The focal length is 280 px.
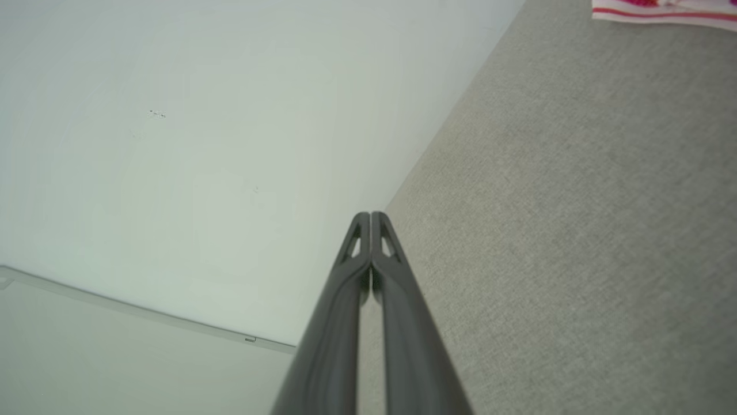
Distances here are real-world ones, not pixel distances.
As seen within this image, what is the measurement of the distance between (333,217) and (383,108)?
30.7 centimetres

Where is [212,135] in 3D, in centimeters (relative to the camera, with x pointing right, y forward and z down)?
(-34.5, 62.6, -15.2)

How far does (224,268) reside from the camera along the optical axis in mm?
854

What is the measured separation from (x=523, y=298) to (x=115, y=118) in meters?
0.823

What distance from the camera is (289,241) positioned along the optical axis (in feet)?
2.595

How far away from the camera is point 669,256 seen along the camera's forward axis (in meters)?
0.124

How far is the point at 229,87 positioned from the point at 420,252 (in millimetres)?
517

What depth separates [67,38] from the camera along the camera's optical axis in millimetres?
472

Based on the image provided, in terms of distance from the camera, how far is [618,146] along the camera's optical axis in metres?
0.163

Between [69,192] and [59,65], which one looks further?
[69,192]

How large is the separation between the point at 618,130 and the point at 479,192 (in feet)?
0.367

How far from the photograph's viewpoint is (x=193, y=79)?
0.564 metres

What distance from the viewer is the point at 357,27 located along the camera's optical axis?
0.515 m

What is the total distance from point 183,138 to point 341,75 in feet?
1.268

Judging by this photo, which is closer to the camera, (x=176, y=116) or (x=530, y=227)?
(x=530, y=227)

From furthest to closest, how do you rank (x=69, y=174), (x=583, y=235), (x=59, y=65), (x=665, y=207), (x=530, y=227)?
(x=69, y=174) → (x=59, y=65) → (x=530, y=227) → (x=583, y=235) → (x=665, y=207)

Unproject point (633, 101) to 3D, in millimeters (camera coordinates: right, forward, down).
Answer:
(164, 165, -63)

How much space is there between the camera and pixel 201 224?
762 millimetres

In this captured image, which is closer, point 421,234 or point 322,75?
point 421,234

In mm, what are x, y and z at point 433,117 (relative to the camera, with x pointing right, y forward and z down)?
(146, 602, -184)

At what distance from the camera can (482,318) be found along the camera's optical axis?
0.204m

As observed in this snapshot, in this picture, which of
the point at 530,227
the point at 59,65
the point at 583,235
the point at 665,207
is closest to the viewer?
the point at 665,207

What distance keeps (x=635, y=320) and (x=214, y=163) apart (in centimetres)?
74.1
